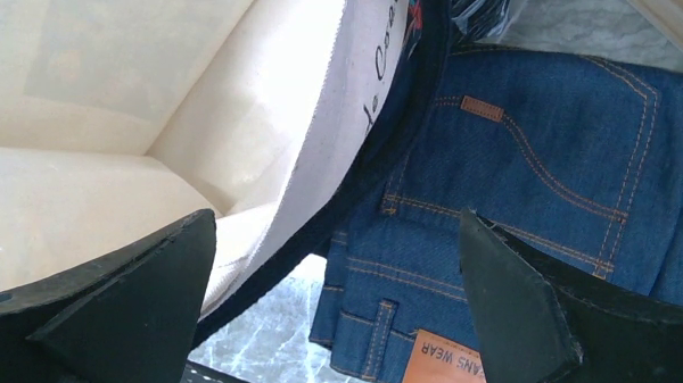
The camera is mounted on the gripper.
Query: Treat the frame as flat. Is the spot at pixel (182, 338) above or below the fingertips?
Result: below
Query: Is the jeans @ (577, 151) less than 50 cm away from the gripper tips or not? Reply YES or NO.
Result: YES
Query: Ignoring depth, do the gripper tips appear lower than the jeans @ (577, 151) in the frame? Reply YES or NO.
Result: YES
